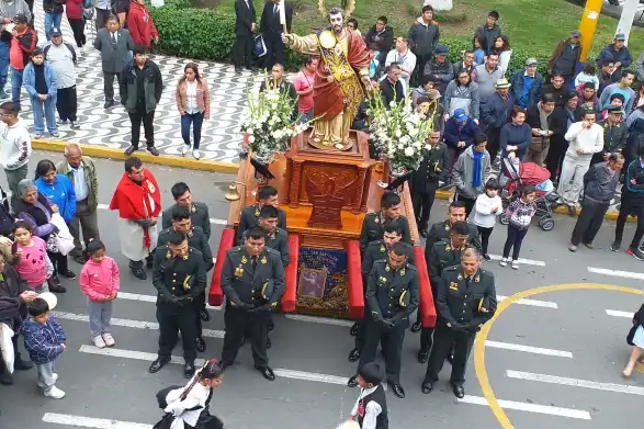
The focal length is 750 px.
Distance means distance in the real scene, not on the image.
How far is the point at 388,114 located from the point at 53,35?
5633 mm

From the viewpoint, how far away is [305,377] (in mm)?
7982

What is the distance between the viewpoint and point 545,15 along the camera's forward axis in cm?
2076

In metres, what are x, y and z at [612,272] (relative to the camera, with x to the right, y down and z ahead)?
(4.03, 0.81, 10.45)

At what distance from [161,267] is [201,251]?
554 millimetres

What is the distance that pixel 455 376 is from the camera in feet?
26.0

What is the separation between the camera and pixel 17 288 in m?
7.14

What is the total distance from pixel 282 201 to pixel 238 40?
7.08 m

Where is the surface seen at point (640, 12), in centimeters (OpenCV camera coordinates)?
(923, -586, 2190)

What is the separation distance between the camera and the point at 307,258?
8.57 meters

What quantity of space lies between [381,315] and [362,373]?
5.07ft

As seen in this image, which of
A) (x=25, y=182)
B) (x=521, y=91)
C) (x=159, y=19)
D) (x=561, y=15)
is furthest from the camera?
(x=561, y=15)

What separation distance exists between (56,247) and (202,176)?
3.67m

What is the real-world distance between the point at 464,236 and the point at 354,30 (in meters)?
2.83

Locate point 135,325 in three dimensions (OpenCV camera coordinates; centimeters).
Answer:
(-213, 126, 846)

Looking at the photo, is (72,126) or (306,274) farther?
(72,126)

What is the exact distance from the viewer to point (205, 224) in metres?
8.43

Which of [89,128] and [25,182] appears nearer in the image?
[25,182]

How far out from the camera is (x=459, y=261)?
8.05 metres

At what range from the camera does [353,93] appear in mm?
8630

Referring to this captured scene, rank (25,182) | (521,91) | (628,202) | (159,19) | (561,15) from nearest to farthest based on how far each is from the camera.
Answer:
(25,182), (628,202), (521,91), (159,19), (561,15)

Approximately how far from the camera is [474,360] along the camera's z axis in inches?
336

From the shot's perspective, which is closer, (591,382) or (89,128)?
(591,382)
